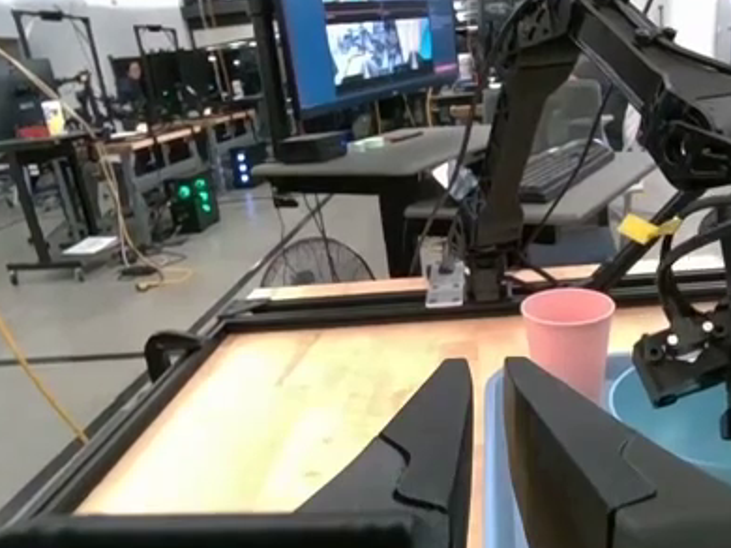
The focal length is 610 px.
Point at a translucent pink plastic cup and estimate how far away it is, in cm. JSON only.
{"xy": [578, 348], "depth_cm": 53.0}
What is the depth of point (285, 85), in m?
1.243
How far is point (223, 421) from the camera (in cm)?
64.9
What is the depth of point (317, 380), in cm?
71.9
